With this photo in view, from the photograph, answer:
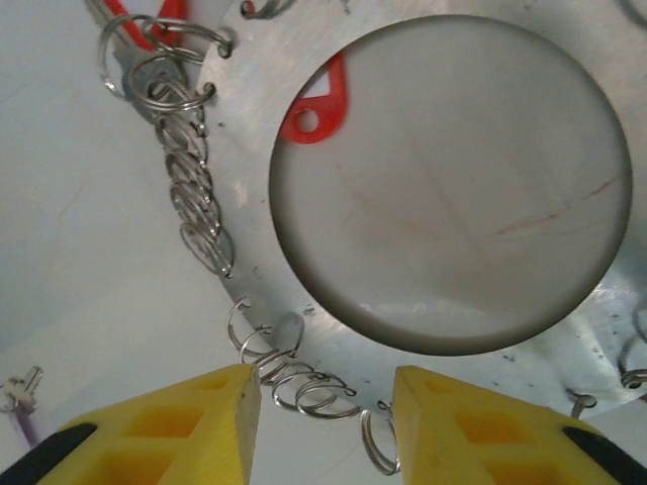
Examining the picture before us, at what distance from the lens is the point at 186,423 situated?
7.2 centimetres

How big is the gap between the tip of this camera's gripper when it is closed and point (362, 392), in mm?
45

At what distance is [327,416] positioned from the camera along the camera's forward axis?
143mm

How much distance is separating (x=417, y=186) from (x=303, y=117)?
0.119 feet

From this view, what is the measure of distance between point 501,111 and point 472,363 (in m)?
0.069

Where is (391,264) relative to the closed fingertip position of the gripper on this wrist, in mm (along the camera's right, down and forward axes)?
(19, -27, 21)

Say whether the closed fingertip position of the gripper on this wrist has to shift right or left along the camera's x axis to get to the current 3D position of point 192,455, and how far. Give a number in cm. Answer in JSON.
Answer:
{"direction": "left", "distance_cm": 2.0}

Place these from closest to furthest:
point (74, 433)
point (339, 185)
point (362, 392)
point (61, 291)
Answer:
1. point (74, 433)
2. point (339, 185)
3. point (362, 392)
4. point (61, 291)

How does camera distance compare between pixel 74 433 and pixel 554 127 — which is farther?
pixel 554 127

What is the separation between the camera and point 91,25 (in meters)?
0.126

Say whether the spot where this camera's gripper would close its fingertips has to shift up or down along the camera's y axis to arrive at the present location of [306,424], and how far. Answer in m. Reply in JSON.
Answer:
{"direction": "down", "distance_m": 0.037}

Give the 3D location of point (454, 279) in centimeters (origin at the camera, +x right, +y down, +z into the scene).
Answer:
(3.7, 1.0, 10.9)

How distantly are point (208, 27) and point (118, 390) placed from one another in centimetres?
17.4

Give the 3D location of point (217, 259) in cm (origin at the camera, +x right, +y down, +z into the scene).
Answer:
(-3.5, 0.6, 13.5)

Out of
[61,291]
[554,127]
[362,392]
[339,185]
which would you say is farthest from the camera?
[61,291]

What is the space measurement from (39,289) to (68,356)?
0.039m

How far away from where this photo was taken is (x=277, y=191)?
121 mm

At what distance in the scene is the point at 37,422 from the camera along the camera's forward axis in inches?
9.77

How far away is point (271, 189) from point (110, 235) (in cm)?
7.9

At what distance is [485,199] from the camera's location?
99mm

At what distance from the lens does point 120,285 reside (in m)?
0.167

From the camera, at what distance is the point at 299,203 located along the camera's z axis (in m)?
0.120

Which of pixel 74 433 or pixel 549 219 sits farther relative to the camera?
pixel 549 219

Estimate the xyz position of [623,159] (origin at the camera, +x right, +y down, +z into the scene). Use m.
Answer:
(0.065, -0.018, 0.085)

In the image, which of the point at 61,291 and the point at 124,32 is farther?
the point at 61,291

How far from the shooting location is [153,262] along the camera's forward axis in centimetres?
15.4

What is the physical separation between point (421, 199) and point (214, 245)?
0.229 ft
